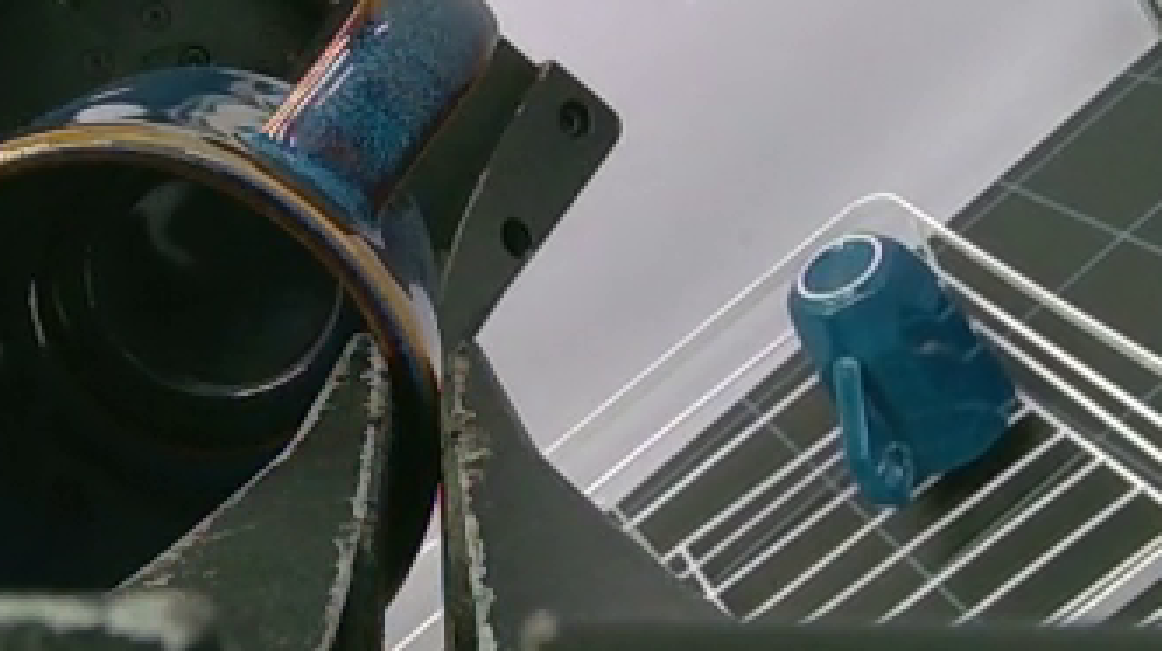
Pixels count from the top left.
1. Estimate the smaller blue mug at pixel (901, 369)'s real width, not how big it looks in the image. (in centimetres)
7.9 centimetres
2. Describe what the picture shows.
A dark gripper holds a glossy blue mug with a brown rim by its edge, while another blue mug lies tipped over in a white wire rack on a dark surface with a grid of pale lines.
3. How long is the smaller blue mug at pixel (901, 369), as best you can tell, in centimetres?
13.0 centimetres
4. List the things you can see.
Two blue mugs, a white wire rack, dark gripper jaws, a dark surface with a grid of pale lines, and a plain pale surface.
